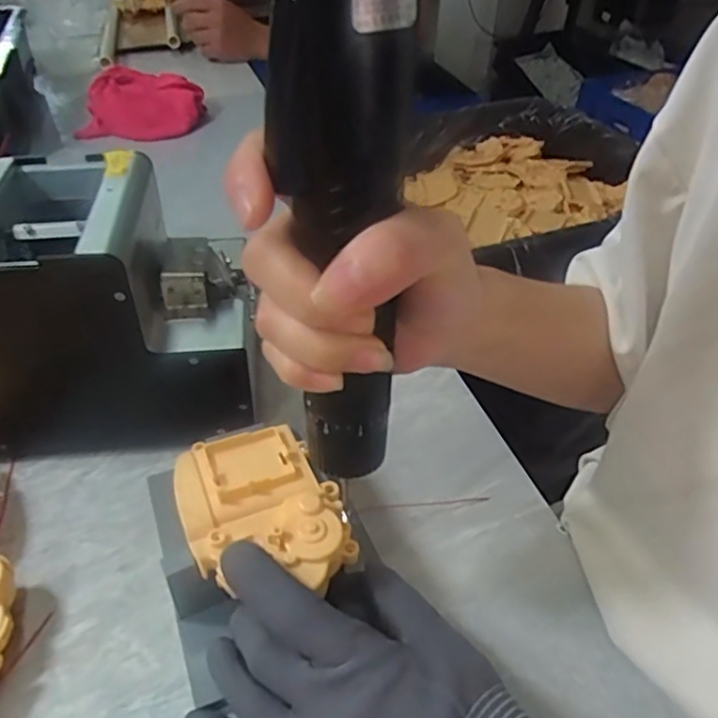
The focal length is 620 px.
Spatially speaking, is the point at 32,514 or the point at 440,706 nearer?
the point at 440,706

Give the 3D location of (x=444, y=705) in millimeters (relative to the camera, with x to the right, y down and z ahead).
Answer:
(31, 127, 228)

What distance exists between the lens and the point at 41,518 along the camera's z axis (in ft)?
1.14

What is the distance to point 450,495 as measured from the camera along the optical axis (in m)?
0.37

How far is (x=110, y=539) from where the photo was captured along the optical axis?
0.34 metres

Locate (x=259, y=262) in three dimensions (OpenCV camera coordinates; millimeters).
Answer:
(-34, -32, 205)

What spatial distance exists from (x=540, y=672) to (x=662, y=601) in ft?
0.21

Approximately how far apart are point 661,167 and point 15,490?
0.39m

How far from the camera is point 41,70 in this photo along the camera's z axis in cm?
91.9

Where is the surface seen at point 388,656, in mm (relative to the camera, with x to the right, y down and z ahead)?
(11, 114, 238)

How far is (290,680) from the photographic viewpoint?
242 millimetres

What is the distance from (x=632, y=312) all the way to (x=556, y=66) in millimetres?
2395

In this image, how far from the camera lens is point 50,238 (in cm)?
34.4

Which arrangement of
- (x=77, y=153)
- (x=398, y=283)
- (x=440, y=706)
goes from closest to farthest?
(x=398, y=283) < (x=440, y=706) < (x=77, y=153)

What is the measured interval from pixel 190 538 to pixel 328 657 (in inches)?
3.41

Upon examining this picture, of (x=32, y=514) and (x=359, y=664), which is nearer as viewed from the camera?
(x=359, y=664)

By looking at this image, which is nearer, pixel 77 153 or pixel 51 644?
pixel 51 644

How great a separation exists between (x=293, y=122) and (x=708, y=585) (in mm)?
245

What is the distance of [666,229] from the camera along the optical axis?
0.30 m

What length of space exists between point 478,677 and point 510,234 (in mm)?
671

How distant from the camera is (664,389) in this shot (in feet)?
0.92

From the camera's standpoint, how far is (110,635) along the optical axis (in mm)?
299

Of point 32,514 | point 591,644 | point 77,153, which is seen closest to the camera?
point 591,644
